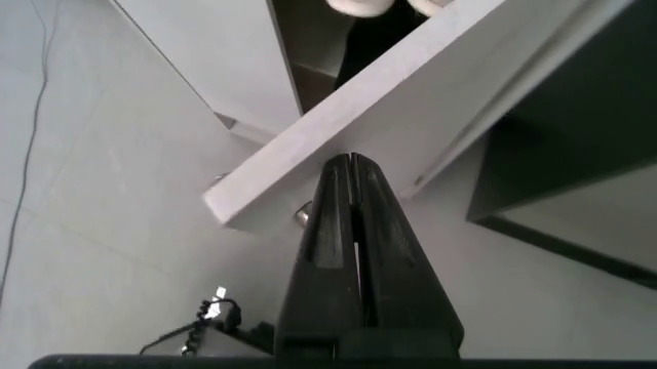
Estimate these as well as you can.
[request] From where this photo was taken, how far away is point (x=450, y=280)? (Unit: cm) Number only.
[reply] 93.0
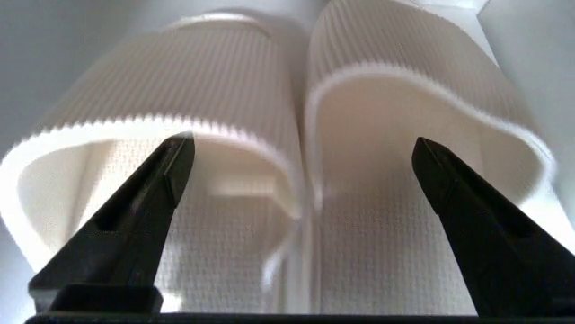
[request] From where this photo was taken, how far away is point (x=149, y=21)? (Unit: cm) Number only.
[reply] 21.3
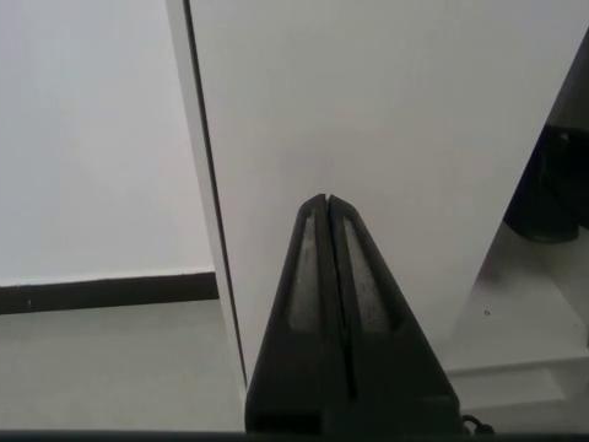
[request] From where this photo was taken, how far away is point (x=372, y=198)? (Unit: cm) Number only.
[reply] 33.2
